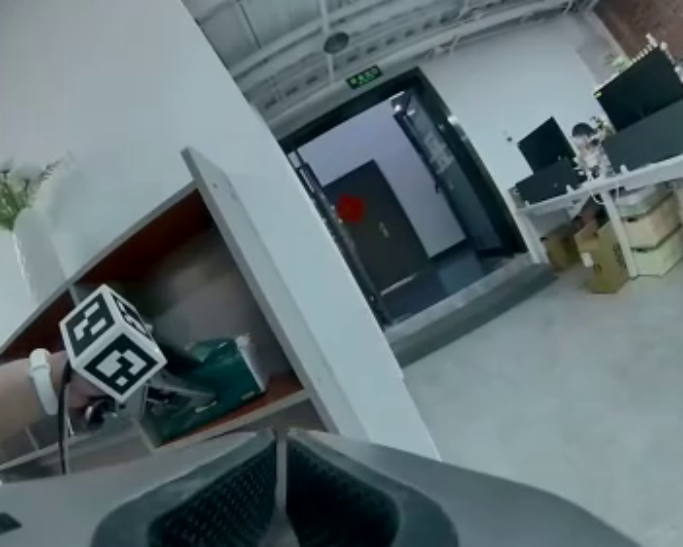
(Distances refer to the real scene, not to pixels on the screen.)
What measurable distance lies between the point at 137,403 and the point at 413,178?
3.912 m

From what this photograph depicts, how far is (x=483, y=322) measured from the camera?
108.74 inches

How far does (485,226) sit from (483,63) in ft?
6.224

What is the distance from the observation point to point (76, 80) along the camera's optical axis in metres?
0.441

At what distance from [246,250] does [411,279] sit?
3580 millimetres

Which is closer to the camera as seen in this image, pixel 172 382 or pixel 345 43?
pixel 172 382

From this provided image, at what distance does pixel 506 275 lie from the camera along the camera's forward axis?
3.059 meters

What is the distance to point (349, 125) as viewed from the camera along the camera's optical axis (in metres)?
3.675

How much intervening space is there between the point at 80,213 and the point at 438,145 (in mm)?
3686

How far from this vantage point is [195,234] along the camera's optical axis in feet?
1.431

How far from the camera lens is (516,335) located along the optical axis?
224.2 cm

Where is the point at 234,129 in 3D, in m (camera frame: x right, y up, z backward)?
(-0.171, 0.244, -0.444)

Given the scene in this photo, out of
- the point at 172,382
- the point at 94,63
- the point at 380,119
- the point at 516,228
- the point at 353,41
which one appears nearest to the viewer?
the point at 172,382

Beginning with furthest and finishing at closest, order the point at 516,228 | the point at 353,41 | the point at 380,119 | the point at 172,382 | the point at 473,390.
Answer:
the point at 380,119
the point at 516,228
the point at 353,41
the point at 473,390
the point at 172,382

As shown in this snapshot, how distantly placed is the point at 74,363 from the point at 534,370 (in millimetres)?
2203

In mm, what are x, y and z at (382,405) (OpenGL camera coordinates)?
(69, -209, -446)

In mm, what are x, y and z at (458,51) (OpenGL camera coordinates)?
(1432, 2552, -2969)

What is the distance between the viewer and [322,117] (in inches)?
126.88

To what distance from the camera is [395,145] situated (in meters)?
3.708

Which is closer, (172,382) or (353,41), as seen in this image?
(172,382)

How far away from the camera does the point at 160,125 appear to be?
0.444 m

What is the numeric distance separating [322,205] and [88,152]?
3.203 m

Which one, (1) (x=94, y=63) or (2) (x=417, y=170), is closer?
(1) (x=94, y=63)
